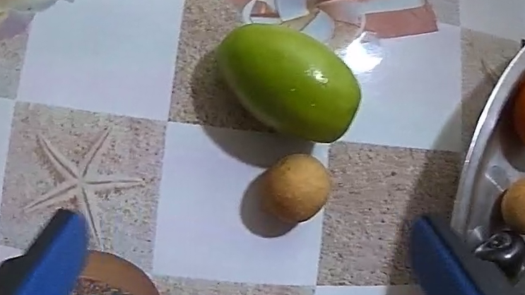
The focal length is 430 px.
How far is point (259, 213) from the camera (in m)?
0.168
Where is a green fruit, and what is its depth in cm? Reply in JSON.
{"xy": [290, 83], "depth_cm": 14.9}
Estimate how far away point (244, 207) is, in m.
0.168
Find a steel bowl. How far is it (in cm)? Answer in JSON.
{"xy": [478, 159], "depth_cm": 15.0}
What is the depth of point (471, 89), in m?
0.191
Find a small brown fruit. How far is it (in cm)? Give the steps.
Pixel: (295, 188)
Endpoints: (267, 215), (321, 163)
Apparent size = √((321 - 267)² + (215 - 163)²) = 75 px
True size ≈ 2.8 cm
Depth = focal length × true size / apparent size = 430 × 2.8 / 75 = 16.1 cm
